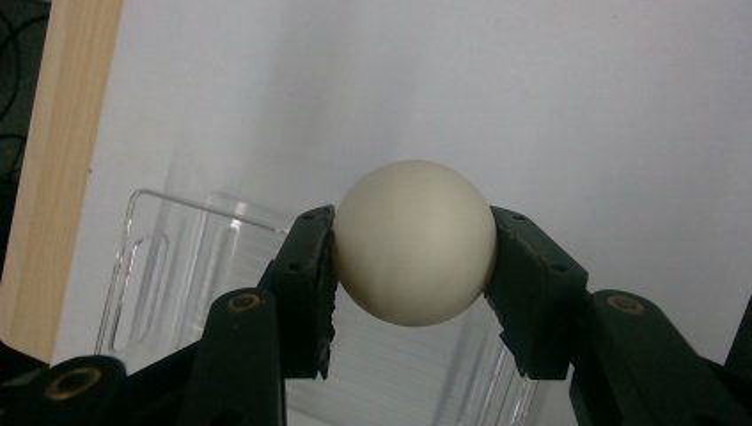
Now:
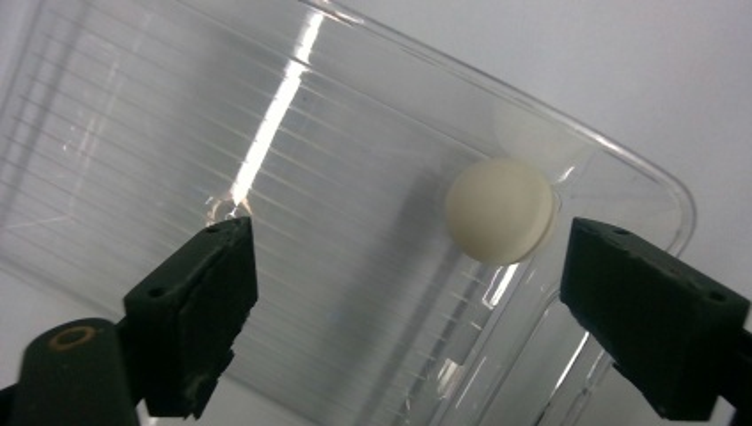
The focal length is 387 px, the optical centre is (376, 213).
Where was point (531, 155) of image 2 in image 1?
hidden
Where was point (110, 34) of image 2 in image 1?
[243, 234]
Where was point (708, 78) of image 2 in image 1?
[601, 204]
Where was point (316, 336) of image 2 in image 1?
[391, 396]
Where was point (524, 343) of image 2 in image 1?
[523, 384]
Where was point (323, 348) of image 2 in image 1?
[397, 403]
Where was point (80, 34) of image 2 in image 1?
[227, 236]
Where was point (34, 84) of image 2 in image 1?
[205, 267]
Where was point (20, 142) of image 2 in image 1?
[200, 301]
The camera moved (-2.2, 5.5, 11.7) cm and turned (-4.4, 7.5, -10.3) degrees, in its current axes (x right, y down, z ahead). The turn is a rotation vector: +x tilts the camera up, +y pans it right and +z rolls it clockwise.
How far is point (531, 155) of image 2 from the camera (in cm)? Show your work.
In image 1: hidden, so can't triangulate
Depth: about 17.1 cm
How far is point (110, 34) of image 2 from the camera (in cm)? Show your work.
In image 1: (243, 234)
Lens distortion: small
With the camera's turn undone = (243, 234) rotated by (4.4, -7.5, 10.3) degrees = (184, 174)
Parallax in y = 174 - 34 = 140 px
Pixels from centre = 174 - 213 = -39 px
Depth = (focal length * move down - pixels from centre * move ahead) / parallax = (387 * 5.5 - (-39) * 11.7) / 140 = (2128.5 - (-456.3)) / 140 = 2584.8 / 140 = 18.5 cm
